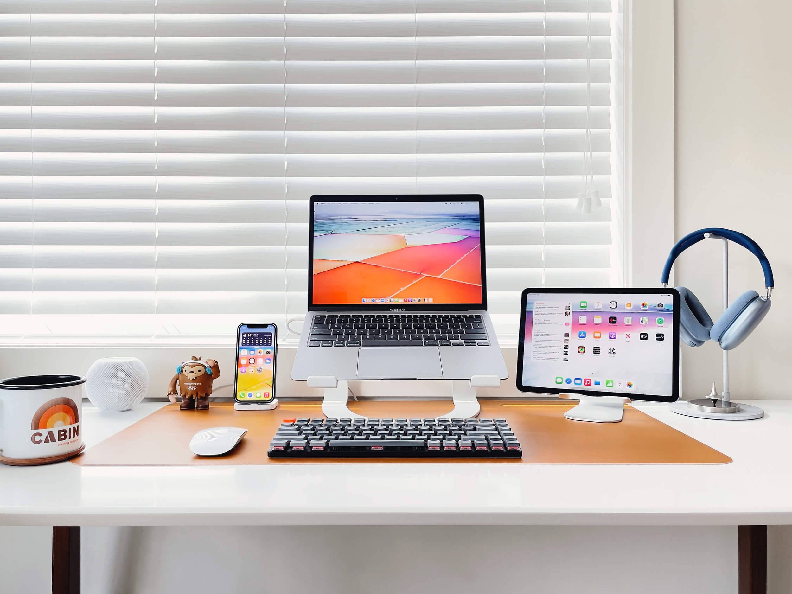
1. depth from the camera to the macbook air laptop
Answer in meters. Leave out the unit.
0.904
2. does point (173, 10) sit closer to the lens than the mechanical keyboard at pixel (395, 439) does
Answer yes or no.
no
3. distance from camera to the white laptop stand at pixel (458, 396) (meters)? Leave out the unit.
0.839
